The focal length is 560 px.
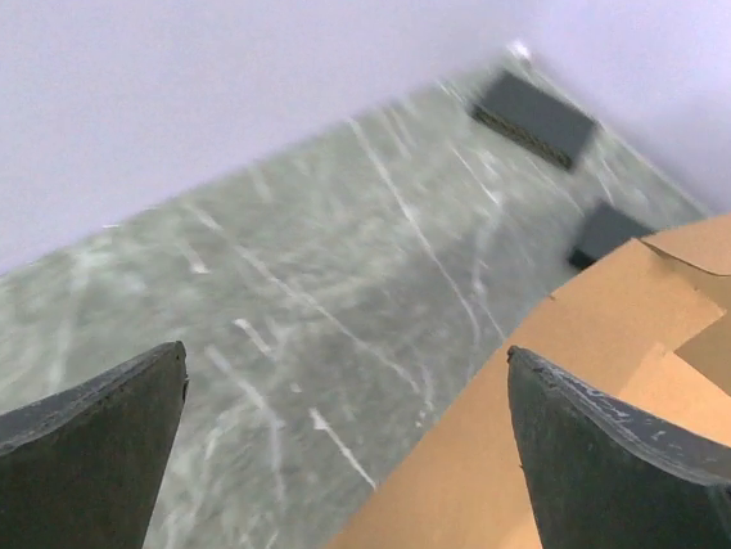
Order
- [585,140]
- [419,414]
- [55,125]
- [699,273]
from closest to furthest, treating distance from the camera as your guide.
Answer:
[699,273] → [55,125] → [419,414] → [585,140]

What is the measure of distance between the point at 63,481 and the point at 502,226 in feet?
2.03

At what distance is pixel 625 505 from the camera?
8.0 cm

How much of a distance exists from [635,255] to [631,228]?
449 millimetres

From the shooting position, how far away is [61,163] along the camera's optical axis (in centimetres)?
47.6

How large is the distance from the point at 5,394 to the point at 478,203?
522 millimetres

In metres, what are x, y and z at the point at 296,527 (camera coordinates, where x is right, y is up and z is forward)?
(-0.056, -0.204, 0.441)

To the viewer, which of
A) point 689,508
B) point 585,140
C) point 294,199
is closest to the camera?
point 689,508

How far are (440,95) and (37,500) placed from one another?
76.1 cm

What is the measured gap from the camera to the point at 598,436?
89 mm

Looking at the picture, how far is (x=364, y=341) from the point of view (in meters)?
0.55

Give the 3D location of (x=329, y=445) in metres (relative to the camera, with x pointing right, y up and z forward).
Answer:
(-0.031, -0.150, 0.482)

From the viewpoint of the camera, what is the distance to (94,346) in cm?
48.9

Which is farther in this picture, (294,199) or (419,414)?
(294,199)

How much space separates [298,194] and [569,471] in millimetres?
554

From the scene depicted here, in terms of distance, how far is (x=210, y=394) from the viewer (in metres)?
0.49

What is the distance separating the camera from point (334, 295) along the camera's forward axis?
566 mm

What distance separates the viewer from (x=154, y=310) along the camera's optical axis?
0.52 meters

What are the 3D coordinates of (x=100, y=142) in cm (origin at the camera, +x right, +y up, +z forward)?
(-23.2, 11.6, 48.7)

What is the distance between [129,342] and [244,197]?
202mm

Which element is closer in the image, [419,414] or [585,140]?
[419,414]

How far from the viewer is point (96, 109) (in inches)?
18.17

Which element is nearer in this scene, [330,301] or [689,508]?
[689,508]
